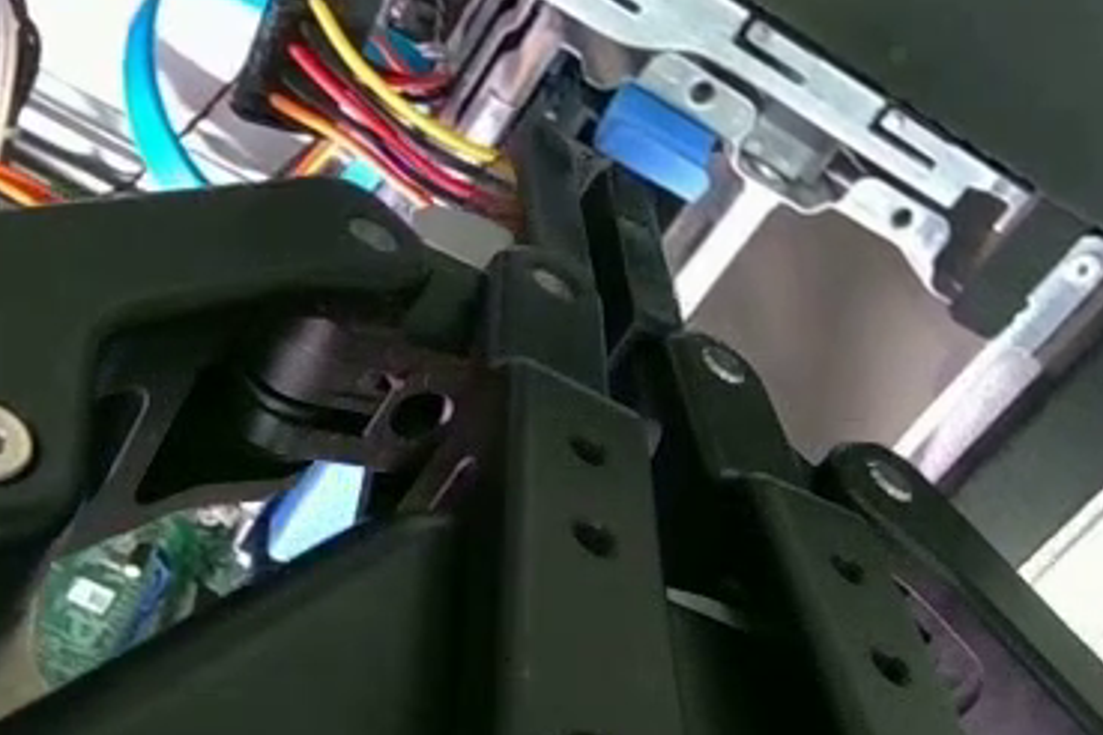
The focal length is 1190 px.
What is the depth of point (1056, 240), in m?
0.16
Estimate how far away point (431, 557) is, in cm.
8.5
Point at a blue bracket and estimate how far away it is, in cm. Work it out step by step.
Position in the image: (662, 141)
Edge pixels: (603, 110), (706, 171)
Span in the image = sqrt((706 - 603)^2 + (171 - 110)^2) = 120 px
Physical span ≈ 1.6 cm
Distance = focal length * physical span / span in the image = 1190 * 1.6 / 120 = 15.9 cm
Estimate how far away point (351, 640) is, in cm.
7.5
